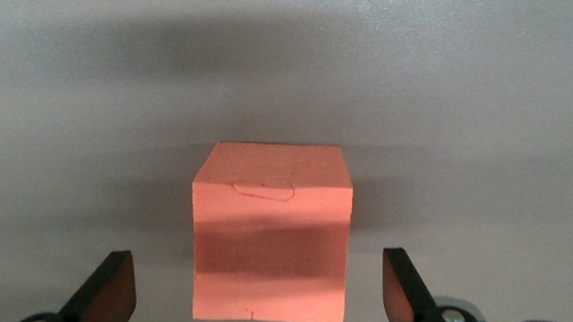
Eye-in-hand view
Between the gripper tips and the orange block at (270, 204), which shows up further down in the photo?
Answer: The gripper tips are further down in the photo.
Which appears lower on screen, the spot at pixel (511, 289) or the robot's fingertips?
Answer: The spot at pixel (511, 289) is lower in the photo.
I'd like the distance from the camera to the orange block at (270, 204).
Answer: It's about 7 inches away.
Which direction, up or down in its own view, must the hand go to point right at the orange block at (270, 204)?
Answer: It's up.
